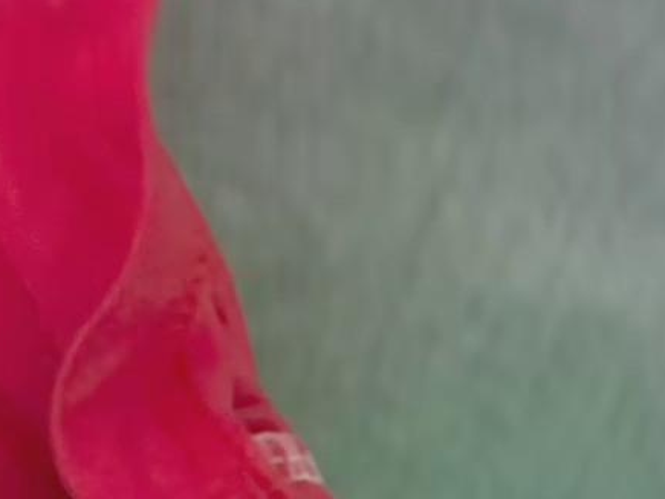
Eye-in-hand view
1. the depth at the surface at <600, 447>?
Somewhere near 103 millimetres.
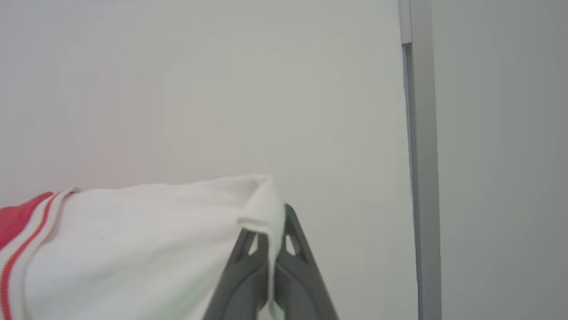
2. the depth at the surface at <76, 85>?
Somewhere near 290 millimetres.
